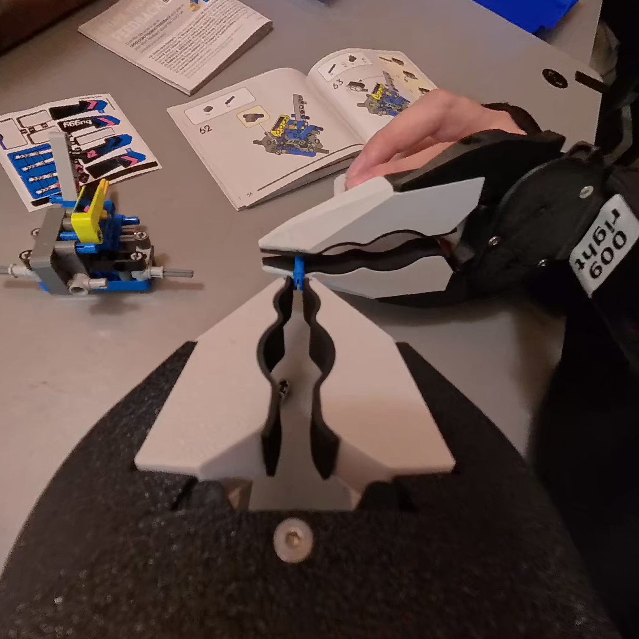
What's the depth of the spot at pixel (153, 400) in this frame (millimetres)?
75 millimetres.

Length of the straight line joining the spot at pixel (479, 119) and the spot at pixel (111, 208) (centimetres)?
19.8 centimetres.

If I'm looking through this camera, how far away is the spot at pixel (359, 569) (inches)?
1.9 inches.

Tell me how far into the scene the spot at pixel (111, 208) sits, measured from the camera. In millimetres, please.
168 millimetres.

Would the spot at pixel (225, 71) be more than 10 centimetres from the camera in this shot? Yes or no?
Yes.

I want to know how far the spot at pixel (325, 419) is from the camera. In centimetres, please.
7.4 centimetres.

